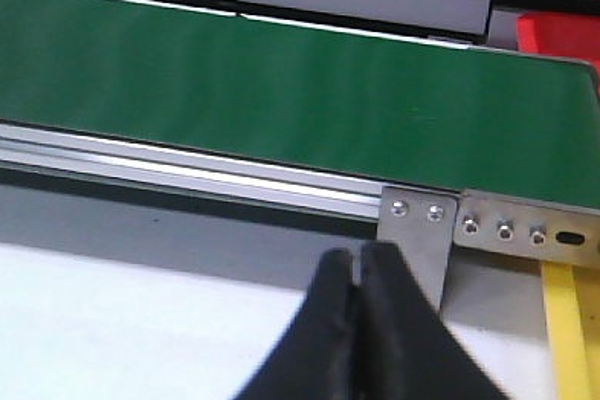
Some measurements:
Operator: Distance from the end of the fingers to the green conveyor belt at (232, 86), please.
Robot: 282 mm.
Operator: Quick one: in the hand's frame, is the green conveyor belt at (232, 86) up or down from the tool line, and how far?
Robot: Down: 59 mm.
